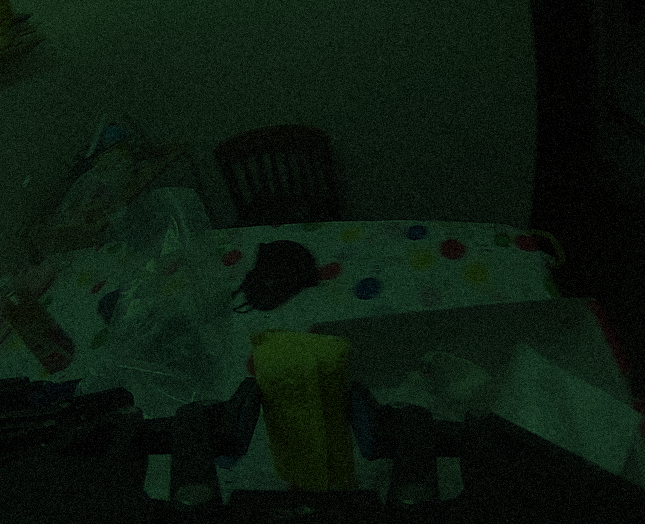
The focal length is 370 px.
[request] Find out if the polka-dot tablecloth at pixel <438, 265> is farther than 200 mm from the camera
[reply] yes
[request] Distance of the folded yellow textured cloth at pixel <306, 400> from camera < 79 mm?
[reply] no
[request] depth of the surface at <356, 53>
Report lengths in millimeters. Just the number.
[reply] 1047
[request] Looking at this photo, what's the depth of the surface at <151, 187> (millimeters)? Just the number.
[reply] 1106
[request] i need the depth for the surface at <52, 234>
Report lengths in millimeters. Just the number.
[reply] 777
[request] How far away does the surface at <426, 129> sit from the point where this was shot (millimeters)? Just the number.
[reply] 1165
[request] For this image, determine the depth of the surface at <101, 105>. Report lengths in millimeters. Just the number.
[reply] 1226
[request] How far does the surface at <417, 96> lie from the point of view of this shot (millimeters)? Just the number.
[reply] 1100
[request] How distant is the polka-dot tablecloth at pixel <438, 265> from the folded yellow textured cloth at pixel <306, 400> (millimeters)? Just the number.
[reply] 438
